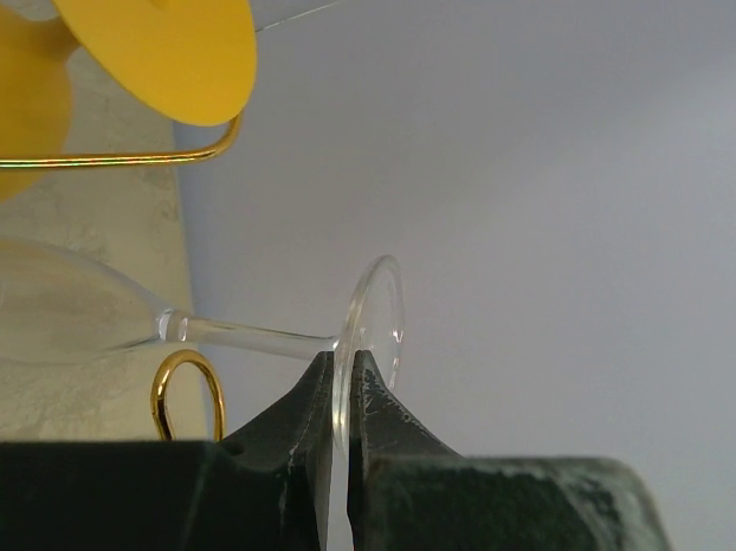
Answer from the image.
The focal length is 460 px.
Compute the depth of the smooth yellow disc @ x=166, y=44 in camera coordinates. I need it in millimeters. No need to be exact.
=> 122 mm
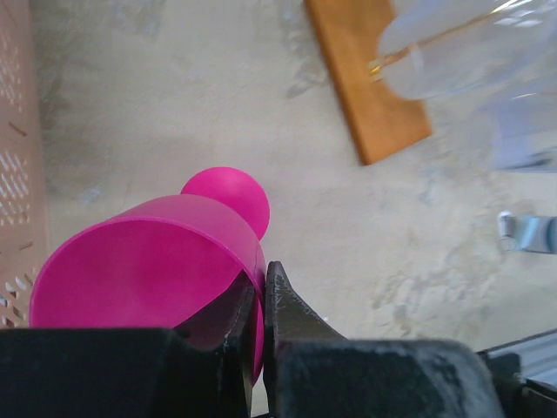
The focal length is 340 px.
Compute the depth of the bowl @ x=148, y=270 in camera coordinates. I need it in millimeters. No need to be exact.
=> 162 mm
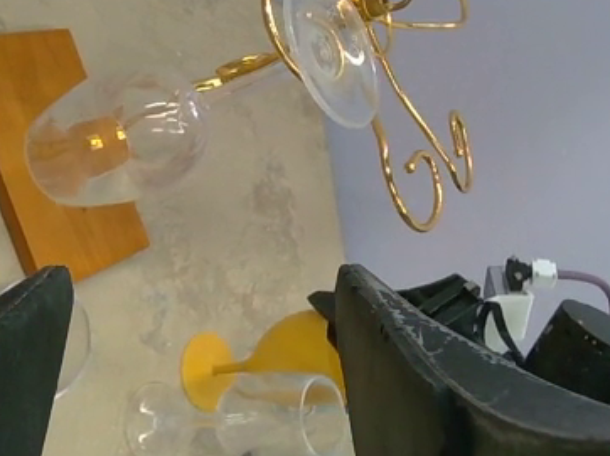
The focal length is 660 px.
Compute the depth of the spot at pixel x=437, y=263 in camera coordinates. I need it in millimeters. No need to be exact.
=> 893 mm
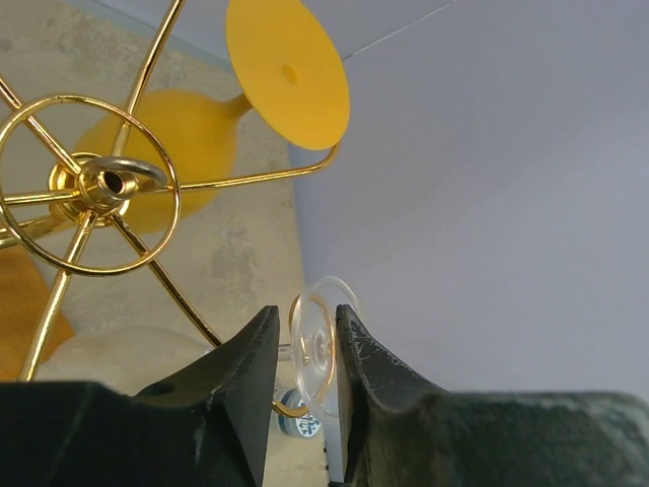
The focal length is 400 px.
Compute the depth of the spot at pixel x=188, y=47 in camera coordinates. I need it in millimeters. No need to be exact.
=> 563 mm
